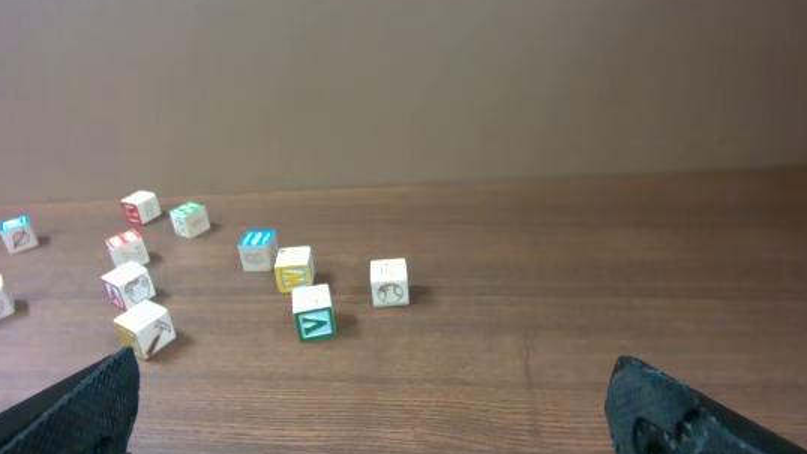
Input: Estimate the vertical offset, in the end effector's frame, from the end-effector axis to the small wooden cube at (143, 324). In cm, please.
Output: down 16.7 cm
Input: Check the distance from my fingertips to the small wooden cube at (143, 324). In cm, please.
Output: about 33.0 cm
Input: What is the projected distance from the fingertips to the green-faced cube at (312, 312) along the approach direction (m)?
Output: about 0.229 m
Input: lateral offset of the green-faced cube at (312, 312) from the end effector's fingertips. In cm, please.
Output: left 4.8 cm
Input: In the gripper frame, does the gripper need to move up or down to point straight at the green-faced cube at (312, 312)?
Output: down
